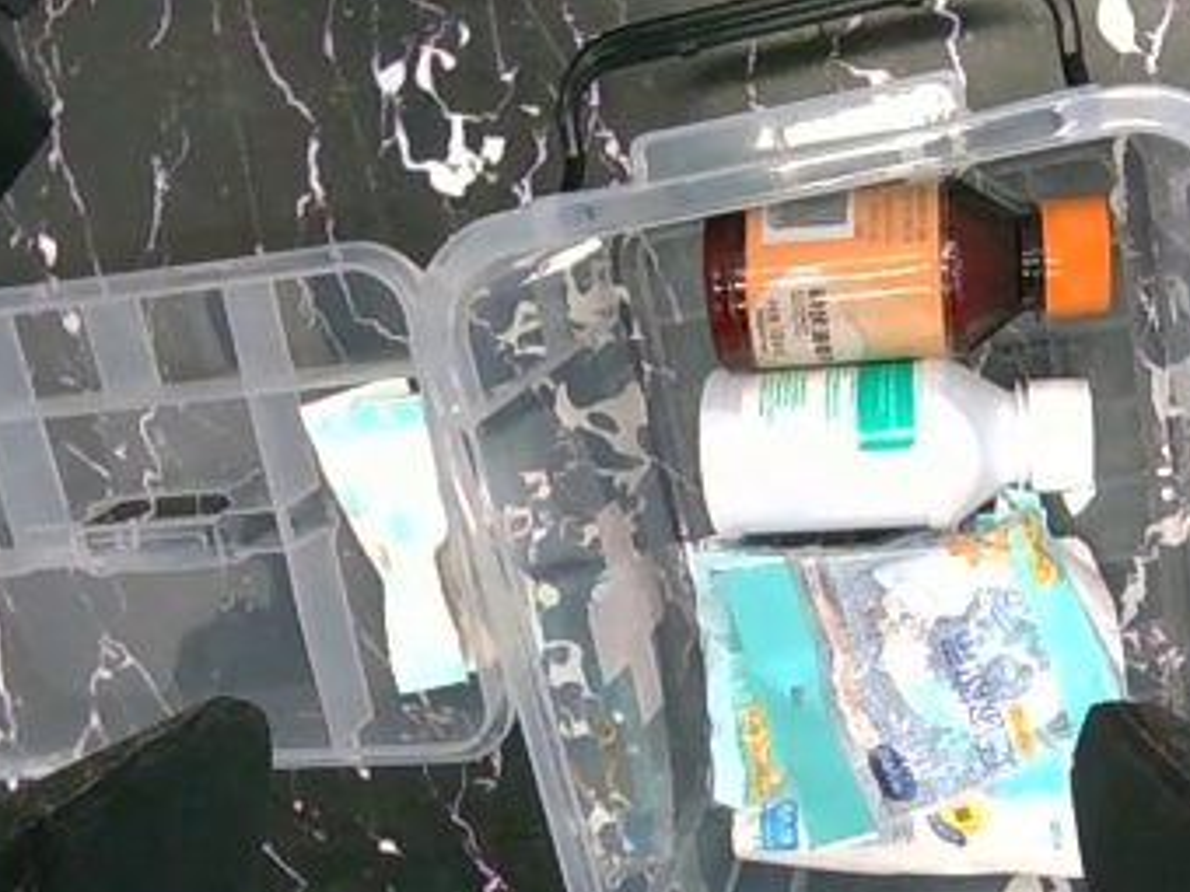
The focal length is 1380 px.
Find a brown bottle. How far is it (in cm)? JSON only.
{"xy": [894, 267], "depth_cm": 33.1}
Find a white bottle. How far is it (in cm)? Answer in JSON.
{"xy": [869, 449], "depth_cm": 34.7}
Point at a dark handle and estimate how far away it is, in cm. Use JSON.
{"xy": [691, 29], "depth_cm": 28.8}
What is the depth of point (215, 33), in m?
0.384
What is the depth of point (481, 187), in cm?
38.7
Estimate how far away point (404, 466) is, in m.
0.401
